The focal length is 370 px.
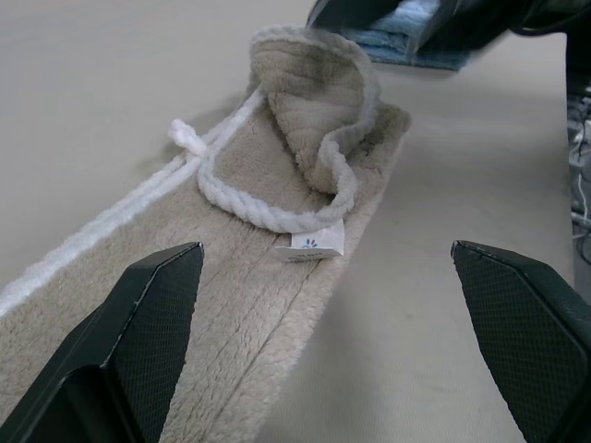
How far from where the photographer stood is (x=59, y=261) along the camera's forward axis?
15.2 cm

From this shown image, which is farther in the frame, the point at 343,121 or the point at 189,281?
the point at 343,121

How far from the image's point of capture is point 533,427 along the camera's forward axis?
6.7 cm

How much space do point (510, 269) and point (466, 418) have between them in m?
0.073

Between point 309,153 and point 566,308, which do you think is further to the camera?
point 309,153

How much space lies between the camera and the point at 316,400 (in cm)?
12.0

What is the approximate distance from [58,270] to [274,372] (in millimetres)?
99

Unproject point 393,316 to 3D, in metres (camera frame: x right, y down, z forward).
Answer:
(0.039, 0.037, 0.144)

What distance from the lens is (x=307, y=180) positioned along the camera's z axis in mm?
191

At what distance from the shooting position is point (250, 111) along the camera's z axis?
0.738 ft

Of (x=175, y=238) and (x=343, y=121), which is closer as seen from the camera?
(x=175, y=238)

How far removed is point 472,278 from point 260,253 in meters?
0.089

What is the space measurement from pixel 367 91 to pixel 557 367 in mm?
166

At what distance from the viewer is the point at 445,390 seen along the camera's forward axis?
126 mm

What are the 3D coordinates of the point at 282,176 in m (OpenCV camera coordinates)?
(-0.007, -0.025, 0.193)

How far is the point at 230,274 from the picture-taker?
14.5cm

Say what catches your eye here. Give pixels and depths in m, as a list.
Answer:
- small white tag (310, 245): 0.156 m
- white corded edging (269, 207): 0.169 m

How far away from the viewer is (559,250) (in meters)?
0.179
